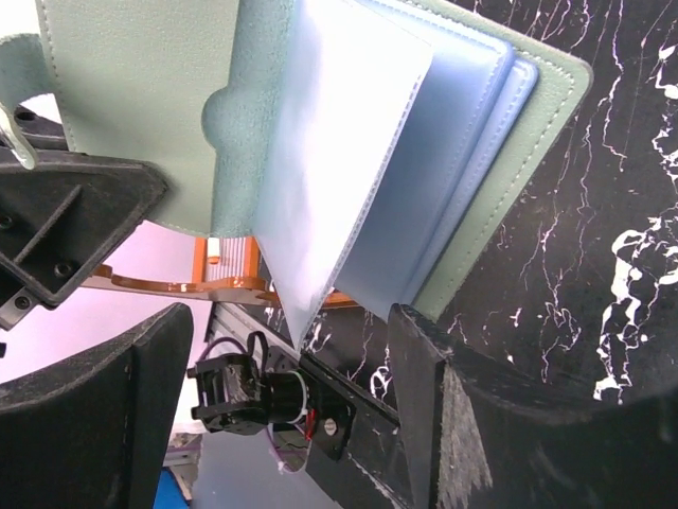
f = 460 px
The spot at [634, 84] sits 346 mm from the camera.
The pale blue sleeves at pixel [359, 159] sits 120 mm from the camera.
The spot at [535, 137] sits 125 mm from the camera.
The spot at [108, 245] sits 178 mm from the camera.
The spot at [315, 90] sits 133 mm from the camera.
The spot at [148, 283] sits 474 mm from the camera.
